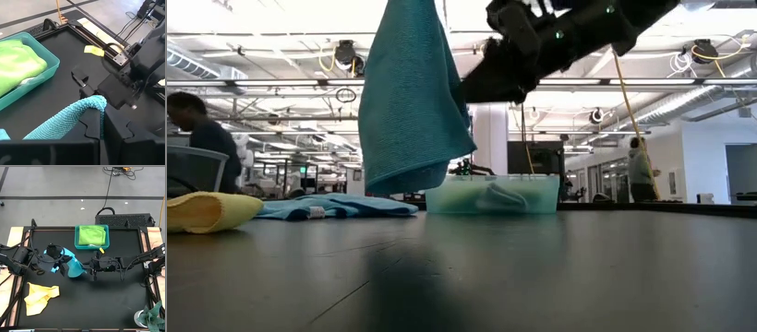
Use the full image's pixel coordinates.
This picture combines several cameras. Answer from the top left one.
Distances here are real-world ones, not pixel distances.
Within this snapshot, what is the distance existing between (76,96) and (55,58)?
14.8 centimetres

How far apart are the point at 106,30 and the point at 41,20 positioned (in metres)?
1.028

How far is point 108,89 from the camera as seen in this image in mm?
258

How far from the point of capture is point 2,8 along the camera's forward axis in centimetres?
200.4

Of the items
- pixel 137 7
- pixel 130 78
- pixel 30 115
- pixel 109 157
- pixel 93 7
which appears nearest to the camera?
pixel 109 157

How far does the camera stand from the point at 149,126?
52.8 centimetres

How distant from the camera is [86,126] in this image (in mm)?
69

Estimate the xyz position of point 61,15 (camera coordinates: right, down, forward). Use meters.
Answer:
(-0.313, -1.028, 2.299)

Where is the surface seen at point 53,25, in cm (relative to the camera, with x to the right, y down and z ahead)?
(-13.1, -25.6, 67.1)

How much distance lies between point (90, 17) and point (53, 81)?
2281 mm

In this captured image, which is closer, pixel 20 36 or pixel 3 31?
pixel 20 36

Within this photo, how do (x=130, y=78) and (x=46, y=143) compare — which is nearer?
(x=46, y=143)

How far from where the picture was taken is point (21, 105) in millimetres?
444

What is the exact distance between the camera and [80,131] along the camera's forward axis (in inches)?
2.52

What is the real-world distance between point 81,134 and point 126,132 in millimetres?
19

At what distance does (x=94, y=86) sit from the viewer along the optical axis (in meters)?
0.569

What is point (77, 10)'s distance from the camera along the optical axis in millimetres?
2512

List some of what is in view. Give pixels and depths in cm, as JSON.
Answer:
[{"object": "turquoise towel", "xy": [94, 103], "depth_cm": 9.4}]
